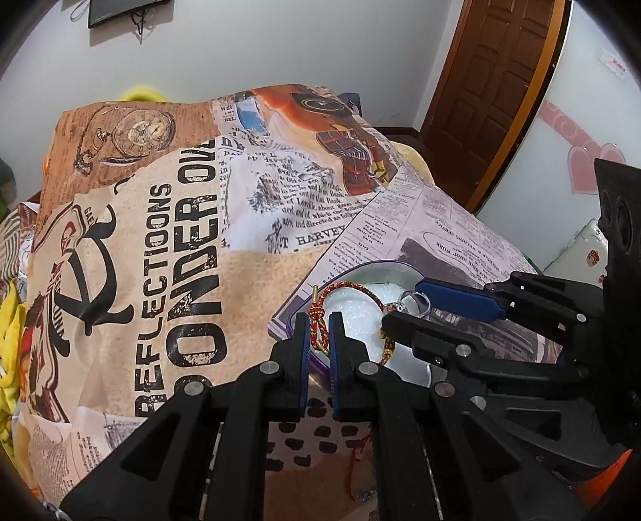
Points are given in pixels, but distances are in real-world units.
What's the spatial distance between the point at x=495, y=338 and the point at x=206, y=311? 22.5 cm
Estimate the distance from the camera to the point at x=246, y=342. 15.3 cm
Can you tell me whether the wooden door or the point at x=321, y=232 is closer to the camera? the point at x=321, y=232
